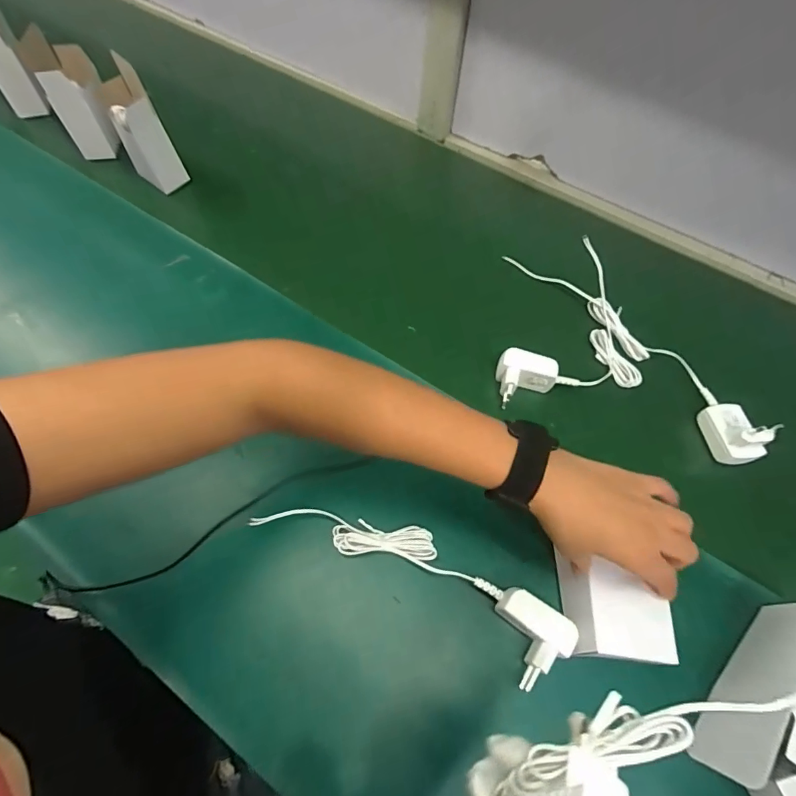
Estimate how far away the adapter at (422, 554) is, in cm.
36.9
